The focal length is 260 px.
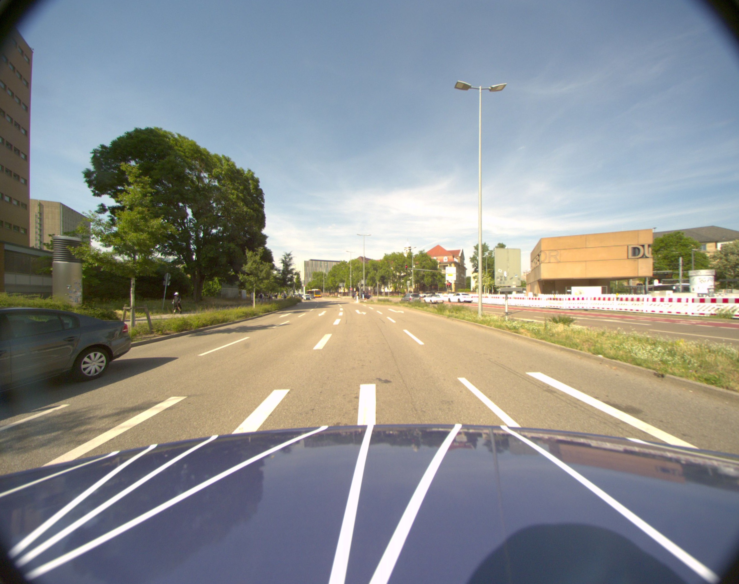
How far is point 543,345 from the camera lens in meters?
7.01

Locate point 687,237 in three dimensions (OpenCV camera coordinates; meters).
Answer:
(95.53, -17.35, 78.29)

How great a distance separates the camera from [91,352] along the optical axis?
4.93 meters

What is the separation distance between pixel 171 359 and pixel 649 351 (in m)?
12.1

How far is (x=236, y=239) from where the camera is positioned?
2813 centimetres

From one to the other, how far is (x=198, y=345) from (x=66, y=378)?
458cm

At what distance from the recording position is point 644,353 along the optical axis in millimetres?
6003

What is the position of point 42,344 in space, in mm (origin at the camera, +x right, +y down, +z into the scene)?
(-5392, 806, 4266)

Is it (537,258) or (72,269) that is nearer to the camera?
(72,269)

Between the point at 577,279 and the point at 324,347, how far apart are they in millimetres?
34730

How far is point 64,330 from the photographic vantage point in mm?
4714

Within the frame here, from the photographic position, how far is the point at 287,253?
32.6 m

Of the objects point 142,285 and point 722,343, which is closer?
point 722,343

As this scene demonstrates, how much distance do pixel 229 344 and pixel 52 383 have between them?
4867 mm

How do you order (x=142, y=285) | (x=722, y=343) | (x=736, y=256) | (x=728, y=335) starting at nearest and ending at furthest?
(x=722, y=343) < (x=728, y=335) < (x=142, y=285) < (x=736, y=256)

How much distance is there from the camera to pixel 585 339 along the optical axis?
7.70 metres

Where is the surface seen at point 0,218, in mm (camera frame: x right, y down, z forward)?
(-47509, -9792, 33252)

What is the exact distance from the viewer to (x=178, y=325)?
1101cm

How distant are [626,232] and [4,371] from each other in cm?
3916

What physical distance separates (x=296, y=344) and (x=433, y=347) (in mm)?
4425

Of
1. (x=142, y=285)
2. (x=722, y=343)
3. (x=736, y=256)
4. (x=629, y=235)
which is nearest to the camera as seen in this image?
(x=722, y=343)

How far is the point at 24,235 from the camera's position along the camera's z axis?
37.3 m

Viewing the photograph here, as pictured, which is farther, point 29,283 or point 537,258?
point 537,258
